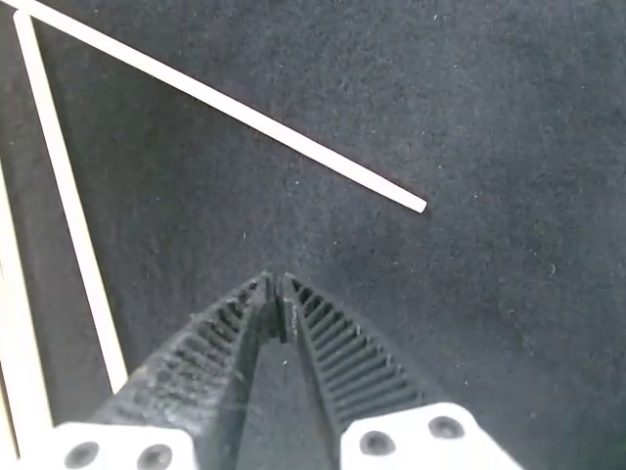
Input: Distance of the surface at [206, 374] relative to the surface at [534, 295]? (Unit: cm) Format: JSON
Output: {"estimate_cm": 12.6}
Input: Which has the larger distance to the camera, the surface at [468, 431] or the surface at [464, 220]? Format: JSON
Output: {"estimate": "surface at [464, 220]"}
Input: Distance of the surface at [206, 374] from camera < 4 centimeters? Format: JSON
Output: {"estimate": false}
Input: Please tell me the depth of the surface at [290, 352] as seen from the camera. (Unit: cm) Format: JSON
Output: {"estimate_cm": 16.4}
Input: If you stretched a string from the surface at [290, 352] straight to the surface at [352, 68], how long would it be? (Unit: cm) Format: JSON
Output: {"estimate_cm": 11.0}
